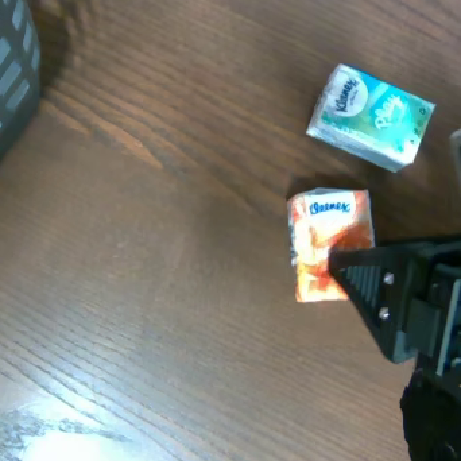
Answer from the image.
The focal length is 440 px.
If the robot must leave behind whichever item appears nearer the bottom of the photo, which of the orange pack near (328, 212) or the teal pack near (370, 119) does it take?
Answer:
The teal pack.
If you rotated this photo by 180 degrees, would the orange pack near (328, 212) be the higher of the two, compared with the teal pack near (370, 119)?
Answer:
Yes.
